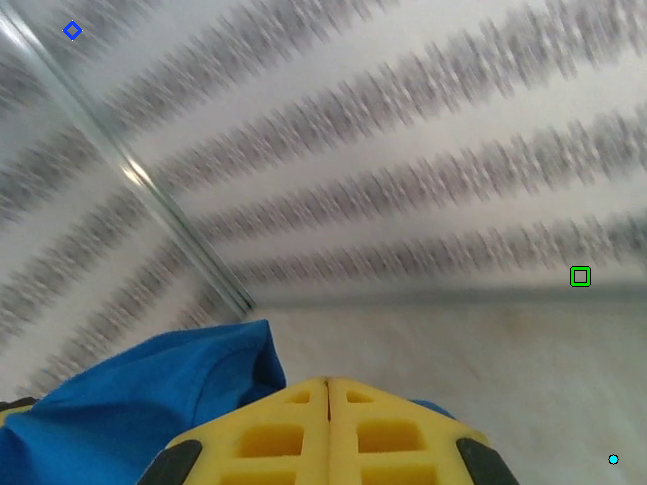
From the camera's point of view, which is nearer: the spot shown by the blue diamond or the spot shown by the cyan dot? The spot shown by the cyan dot.
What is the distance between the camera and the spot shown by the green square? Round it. 55 cm.
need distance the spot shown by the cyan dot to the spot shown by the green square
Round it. 25 cm.
